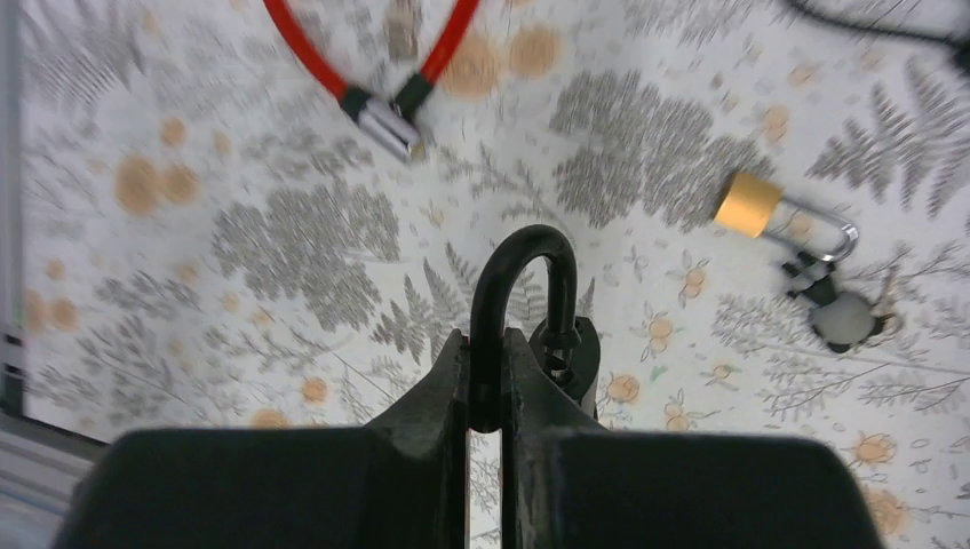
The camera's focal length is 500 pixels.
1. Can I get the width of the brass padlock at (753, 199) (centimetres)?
I'd estimate 2.5 centimetres.
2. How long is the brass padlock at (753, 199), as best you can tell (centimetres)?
About 7.6 centimetres, I think.
